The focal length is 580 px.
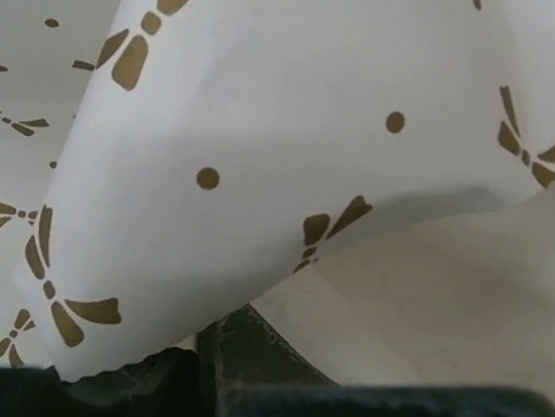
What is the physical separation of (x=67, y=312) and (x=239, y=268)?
0.027 metres

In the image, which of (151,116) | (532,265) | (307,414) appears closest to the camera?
(307,414)

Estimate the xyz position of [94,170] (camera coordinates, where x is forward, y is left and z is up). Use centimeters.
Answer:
(8.5, 2.8, 0.6)

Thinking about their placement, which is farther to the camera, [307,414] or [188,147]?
[188,147]

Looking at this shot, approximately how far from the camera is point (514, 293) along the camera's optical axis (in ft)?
0.932

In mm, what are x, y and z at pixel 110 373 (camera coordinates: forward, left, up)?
(76, 22, -22)

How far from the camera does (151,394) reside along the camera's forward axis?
2.63 inches

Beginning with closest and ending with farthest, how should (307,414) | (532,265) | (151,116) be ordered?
(307,414) < (151,116) < (532,265)

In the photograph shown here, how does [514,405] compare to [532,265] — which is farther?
[532,265]

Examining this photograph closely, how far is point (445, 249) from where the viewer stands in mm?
286

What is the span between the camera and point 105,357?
0.078m

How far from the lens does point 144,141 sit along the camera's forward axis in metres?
0.085

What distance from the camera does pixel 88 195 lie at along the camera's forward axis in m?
0.086

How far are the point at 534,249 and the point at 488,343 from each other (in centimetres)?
4.9

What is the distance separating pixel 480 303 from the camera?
0.286 meters

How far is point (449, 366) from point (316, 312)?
67 millimetres

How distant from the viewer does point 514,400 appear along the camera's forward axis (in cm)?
3.4

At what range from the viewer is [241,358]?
0.274 feet

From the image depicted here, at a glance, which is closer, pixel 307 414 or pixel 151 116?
pixel 307 414

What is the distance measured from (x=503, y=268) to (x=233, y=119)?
0.755 ft

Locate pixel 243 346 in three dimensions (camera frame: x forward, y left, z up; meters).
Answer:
(0.088, 0.005, -0.021)

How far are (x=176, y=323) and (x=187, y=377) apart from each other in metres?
0.014
